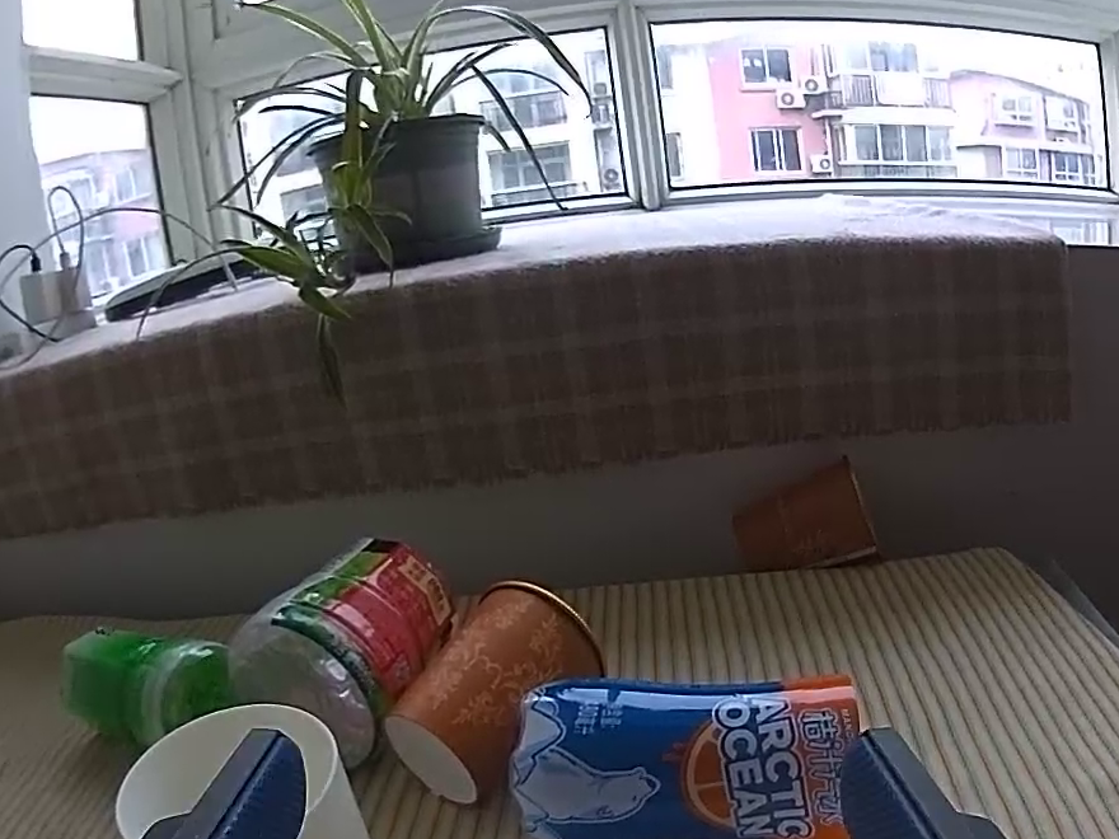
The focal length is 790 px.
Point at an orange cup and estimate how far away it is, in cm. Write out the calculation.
Location: (495, 684)
Edge pixels: (414, 775), (566, 603)
Size in the image = sqrt((566 - 414)**2 + (775 - 603)**2) = 230 px
True size ~ 9.9 cm
Distance = focal length * true size / size in the image = 790 * 9.9 / 230 = 34.0 cm
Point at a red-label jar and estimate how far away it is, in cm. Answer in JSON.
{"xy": [356, 633], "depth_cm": 32.2}
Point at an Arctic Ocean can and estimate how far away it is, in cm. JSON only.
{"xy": [677, 760], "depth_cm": 25.6}
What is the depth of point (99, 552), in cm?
53.4
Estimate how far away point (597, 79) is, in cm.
106.3
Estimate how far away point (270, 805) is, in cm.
10.1
